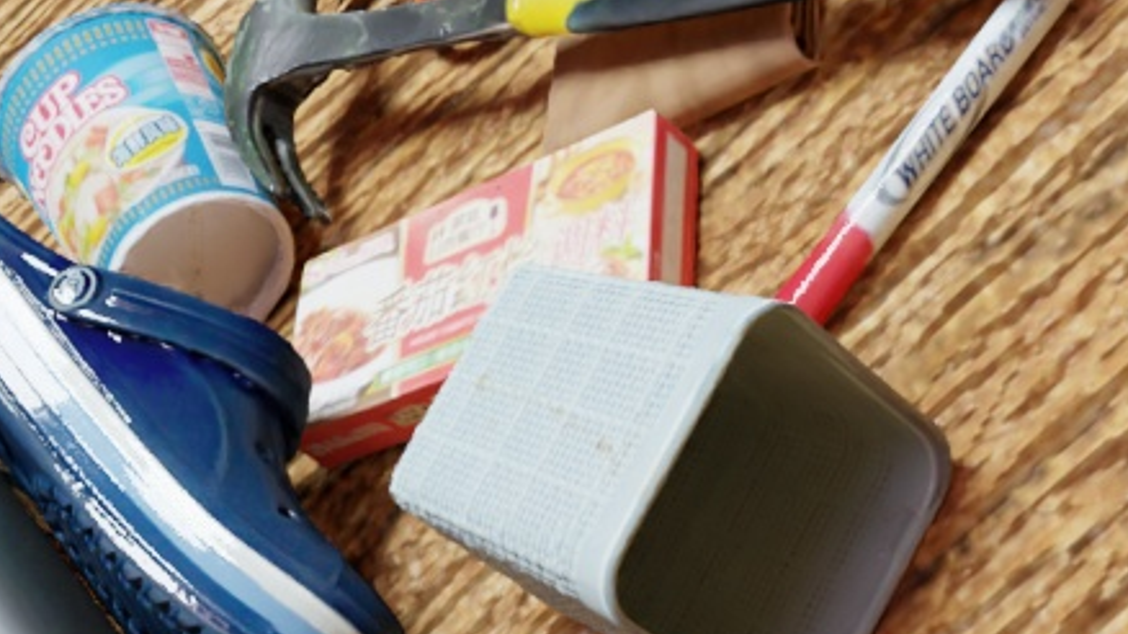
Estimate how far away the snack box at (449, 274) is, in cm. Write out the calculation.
Edges: (295, 351), (699, 164)
True size ≈ 14.4 cm
Size in pixels = √((699 - 295)² + (351 - 164)²) = 445 px
Focal length ≈ 2360 px
Depth = focal length × true size / size in pixels = 2360 × 14.4 / 445 = 76.4 cm
